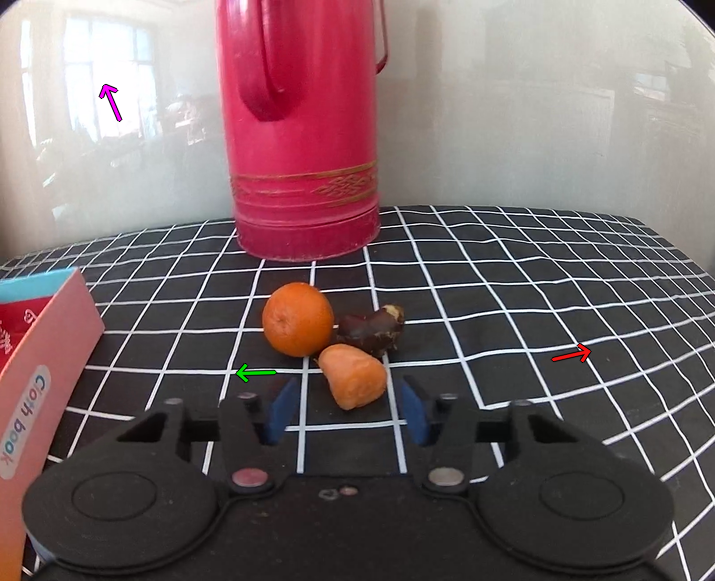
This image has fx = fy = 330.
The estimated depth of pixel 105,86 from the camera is 27.3 cm.
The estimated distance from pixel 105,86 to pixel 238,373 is 42.3 cm.
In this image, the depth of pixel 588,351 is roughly 18.0 cm.
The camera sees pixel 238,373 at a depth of 17.9 cm.
